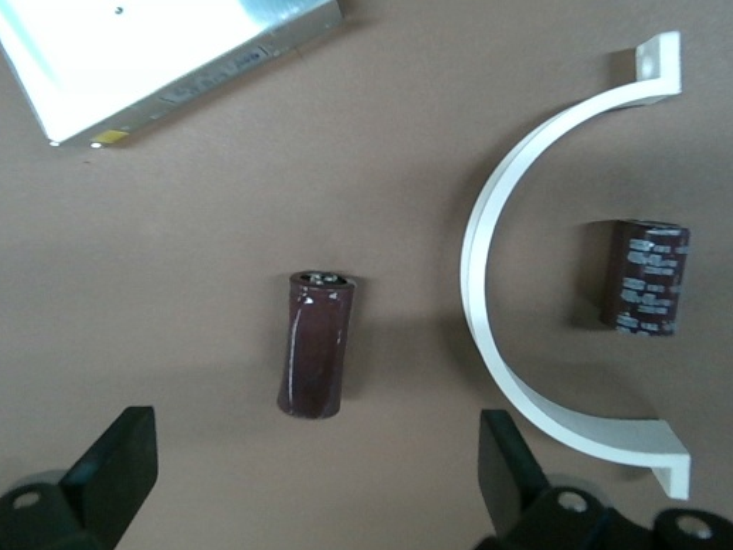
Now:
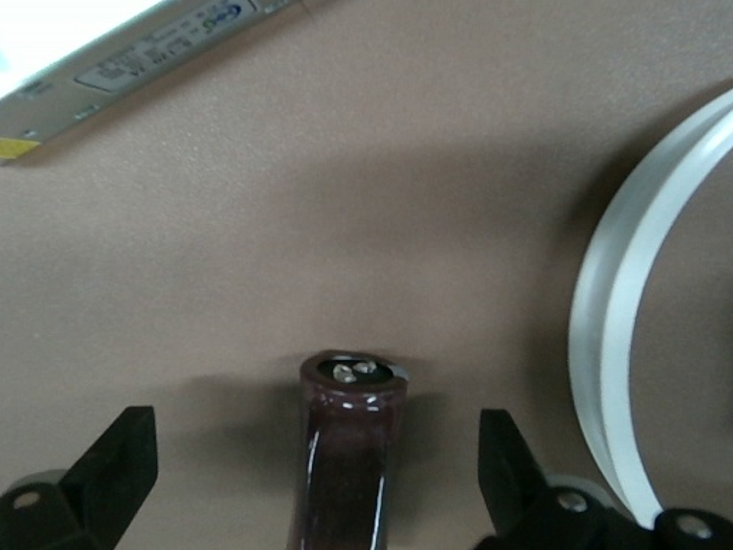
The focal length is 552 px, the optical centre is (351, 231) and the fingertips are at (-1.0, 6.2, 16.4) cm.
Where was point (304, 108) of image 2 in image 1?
[296, 116]
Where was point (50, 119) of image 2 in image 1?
[139, 119]
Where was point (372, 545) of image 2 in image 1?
[331, 387]
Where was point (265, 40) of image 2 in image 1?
[273, 71]
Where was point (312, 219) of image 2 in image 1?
[300, 186]
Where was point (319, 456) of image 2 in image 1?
[299, 328]
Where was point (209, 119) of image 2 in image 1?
[236, 121]
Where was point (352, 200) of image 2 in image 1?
[325, 175]
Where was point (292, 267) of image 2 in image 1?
[287, 216]
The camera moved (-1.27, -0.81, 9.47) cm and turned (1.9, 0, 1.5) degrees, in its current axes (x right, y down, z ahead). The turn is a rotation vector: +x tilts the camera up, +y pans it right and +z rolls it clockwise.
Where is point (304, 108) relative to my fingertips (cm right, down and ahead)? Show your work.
In image 1: (296, 116)
Lens distortion: small
With the camera's turn undone = (296, 116) rotated by (-1.9, 0, -1.5) degrees = (294, 136)
Shift in y = 136 - 108 = 28 px
Pixels from centre = 136 - 231 = -95 px
Depth = (focal length * move down - pixels from centre * move ahead) / shift = (552 * (-0.81) - (-95) * 9.47) / 28 = (-447.12 - (-899.65)) / 28 = 452.53 / 28 = 16.2 cm
Right of the camera = (x - centre x) * depth / focal length = (304 - 351) * 16.2 / 552 = -1.4 cm
Down from the camera = (y - centre y) * depth / focal length = (108 - 231) * 16.2 / 552 = -3.6 cm
From the fingertips = (right, down, depth) - fingertips = (-1.4, -3.6, 16.2) - (-1.0, 6.2, 16.4) = (-0.4, -9.8, -0.2) cm
Between the fingers? no
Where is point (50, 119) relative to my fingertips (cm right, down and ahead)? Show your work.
In image 1: (139, 119)
Lens distortion: small
With the camera's turn undone = (139, 119) rotated by (-1.9, 0, -1.5) degrees = (138, 143)
Shift in x = 138 - 50 = 88 px
Pixels from centre = 138 - 351 = -213 px
Depth = (focal length * move right - pixels from centre * move ahead) / shift = (552 * (-1.27) - (-213) * 9.47) / 88 = (-701.04 - (-2017.11)) / 88 = 1316.07 / 88 = 15.0 cm
Right of the camera = (x - centre x) * depth / focal length = (50 - 351) * 15.0 / 552 = -8.2 cm
Down from the camera = (y - centre y) * depth / focal length = (119 - 231) * 15.0 / 552 = -3.0 cm
From the fingertips = (right, down, depth) - fingertips = (-8.2, -3.0, 15.0) - (-1.0, 6.2, 16.4) = (-7.2, -9.2, -1.4) cm
Between the fingers? no
